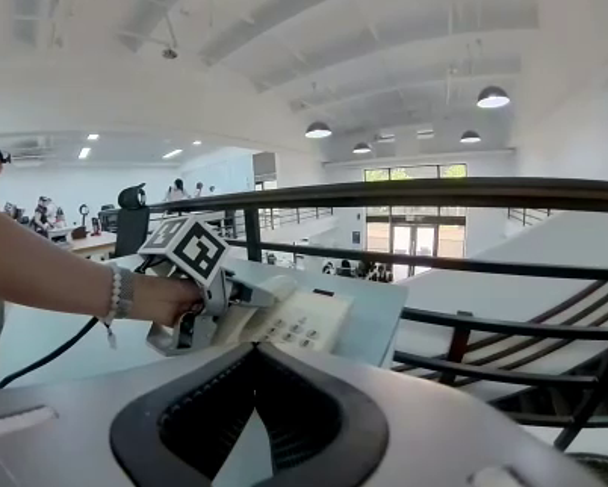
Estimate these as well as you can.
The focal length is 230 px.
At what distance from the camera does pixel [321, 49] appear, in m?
3.621 metres
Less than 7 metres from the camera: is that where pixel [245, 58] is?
yes
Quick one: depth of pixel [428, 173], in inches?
244.0 inches
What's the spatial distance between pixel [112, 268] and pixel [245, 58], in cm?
498.0 centimetres
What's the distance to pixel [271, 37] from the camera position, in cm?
305.4 centimetres
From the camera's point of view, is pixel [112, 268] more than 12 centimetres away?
yes
